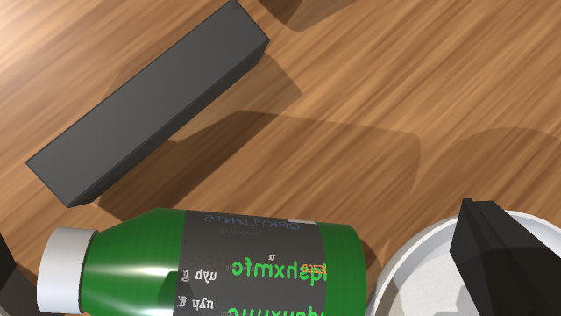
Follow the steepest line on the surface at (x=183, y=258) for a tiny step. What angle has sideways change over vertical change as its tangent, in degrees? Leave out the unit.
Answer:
65
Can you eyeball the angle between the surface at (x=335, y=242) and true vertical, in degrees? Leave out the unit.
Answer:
39
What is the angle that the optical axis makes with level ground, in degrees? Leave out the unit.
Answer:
79
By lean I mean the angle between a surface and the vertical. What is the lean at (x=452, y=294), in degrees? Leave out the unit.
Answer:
90
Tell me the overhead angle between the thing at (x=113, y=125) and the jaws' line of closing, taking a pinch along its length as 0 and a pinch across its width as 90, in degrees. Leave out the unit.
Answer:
40
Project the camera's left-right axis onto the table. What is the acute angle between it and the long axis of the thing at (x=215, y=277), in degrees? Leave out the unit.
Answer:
6
